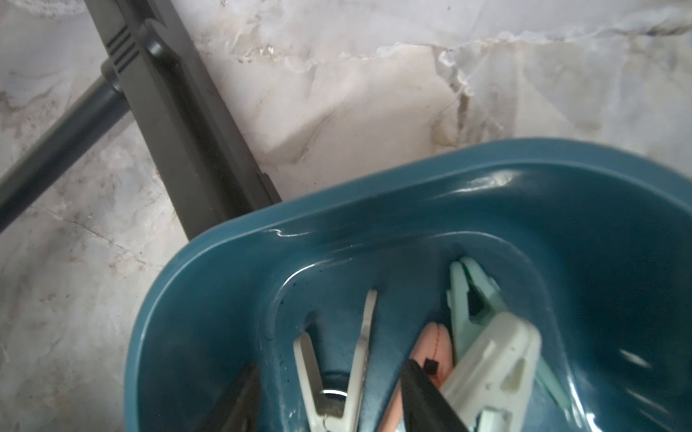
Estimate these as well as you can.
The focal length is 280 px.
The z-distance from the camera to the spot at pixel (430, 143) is 13.5 cm.
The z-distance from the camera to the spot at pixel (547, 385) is 10.9 cm.
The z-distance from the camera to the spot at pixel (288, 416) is 13.4 cm.
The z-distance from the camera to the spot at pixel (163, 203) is 16.5 cm.
